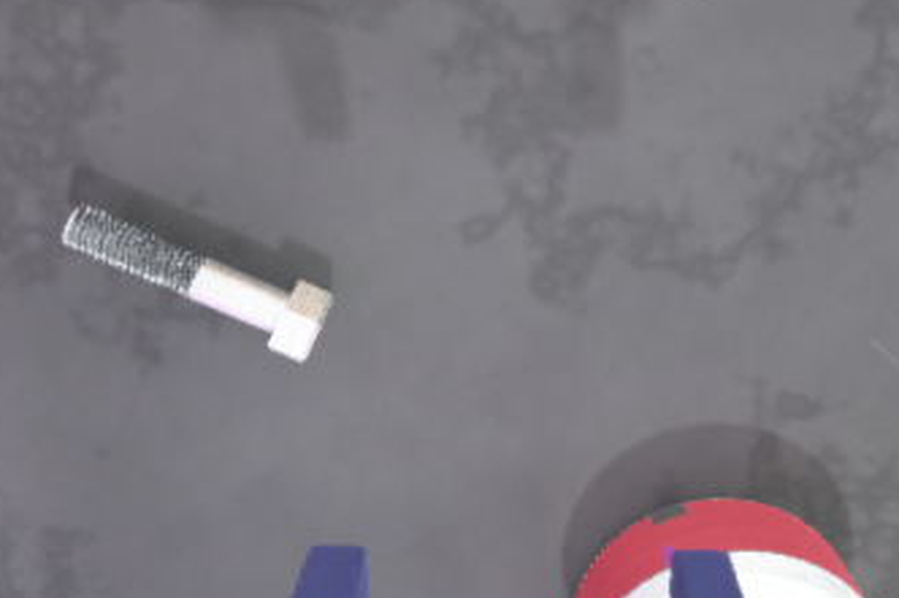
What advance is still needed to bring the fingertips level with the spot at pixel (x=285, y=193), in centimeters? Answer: 9.4 centimeters.
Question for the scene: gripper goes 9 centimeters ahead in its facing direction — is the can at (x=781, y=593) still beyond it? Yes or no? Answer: No.
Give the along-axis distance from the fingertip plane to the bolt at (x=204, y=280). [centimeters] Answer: 7.9 centimeters.
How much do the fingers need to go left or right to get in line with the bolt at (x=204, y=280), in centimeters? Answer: 8.1 centimeters to the left.
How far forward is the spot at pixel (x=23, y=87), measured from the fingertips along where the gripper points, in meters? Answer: 0.092 meters.
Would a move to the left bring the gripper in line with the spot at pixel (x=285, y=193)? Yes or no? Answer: Yes.
